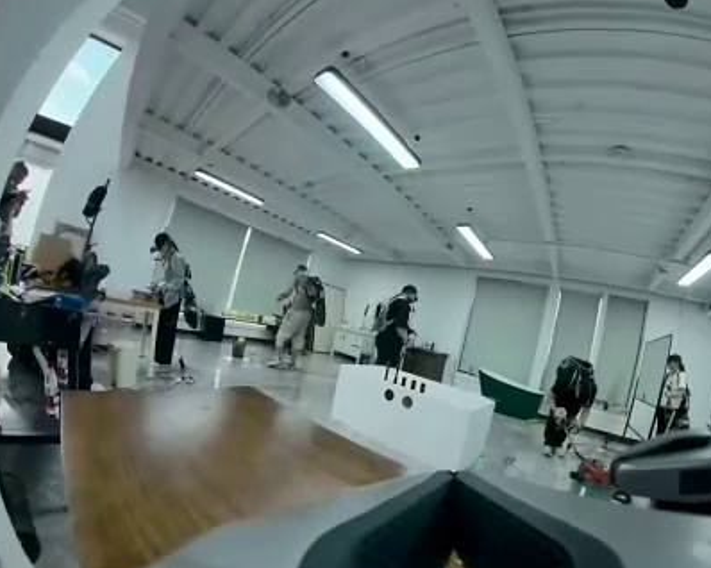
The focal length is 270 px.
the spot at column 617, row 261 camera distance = 2.7 m
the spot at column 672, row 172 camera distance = 1.2 m
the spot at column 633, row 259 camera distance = 2.5 m
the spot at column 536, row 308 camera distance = 3.7 m
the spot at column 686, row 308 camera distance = 2.1 m
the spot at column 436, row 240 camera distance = 4.2 m
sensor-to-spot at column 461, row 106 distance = 2.0 m
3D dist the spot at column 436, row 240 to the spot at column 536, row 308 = 2.0 m
